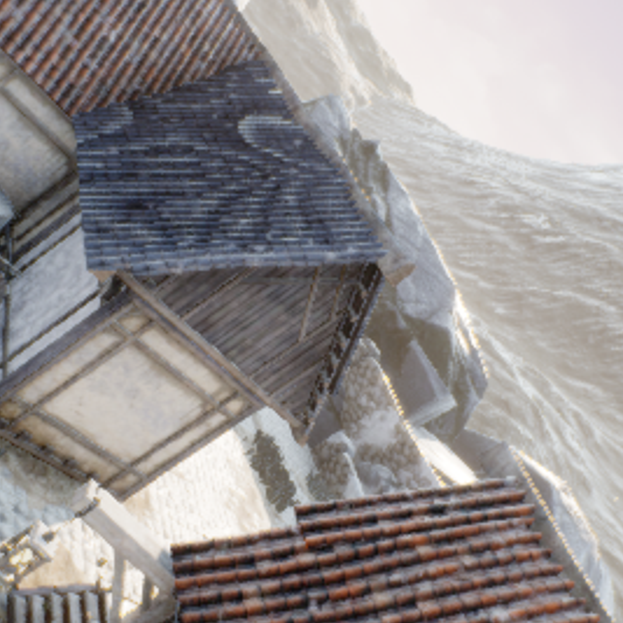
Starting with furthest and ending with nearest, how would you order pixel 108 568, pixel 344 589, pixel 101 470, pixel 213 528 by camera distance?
pixel 213 528 > pixel 101 470 > pixel 108 568 > pixel 344 589

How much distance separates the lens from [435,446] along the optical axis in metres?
27.6

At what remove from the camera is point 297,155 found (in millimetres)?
11929

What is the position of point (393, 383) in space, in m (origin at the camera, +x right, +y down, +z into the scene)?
(3.00, 2.68, 27.07)

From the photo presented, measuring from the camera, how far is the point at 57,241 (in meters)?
11.9

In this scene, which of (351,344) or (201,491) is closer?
(351,344)

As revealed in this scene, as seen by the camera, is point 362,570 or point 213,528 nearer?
point 362,570

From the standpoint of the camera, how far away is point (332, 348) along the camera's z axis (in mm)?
11399

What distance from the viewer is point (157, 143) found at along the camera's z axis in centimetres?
1178

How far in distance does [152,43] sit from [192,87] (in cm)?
100

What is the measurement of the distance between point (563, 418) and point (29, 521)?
205ft

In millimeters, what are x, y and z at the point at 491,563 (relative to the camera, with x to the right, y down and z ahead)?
(1749, 2456, 7156)

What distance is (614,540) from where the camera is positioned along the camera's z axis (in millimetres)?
52121

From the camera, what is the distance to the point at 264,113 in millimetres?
13299

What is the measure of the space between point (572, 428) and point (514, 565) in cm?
6407

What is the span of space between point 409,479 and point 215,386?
1232 centimetres

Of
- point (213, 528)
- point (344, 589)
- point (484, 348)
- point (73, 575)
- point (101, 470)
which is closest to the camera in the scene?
point (344, 589)

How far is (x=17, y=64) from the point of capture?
1145 cm

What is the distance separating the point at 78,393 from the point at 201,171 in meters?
3.70

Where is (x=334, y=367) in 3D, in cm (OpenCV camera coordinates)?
(37, 87, 1130)

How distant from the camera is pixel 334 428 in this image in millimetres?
24176

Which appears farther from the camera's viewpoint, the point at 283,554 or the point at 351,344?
the point at 351,344

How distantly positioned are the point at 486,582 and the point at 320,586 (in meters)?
1.59
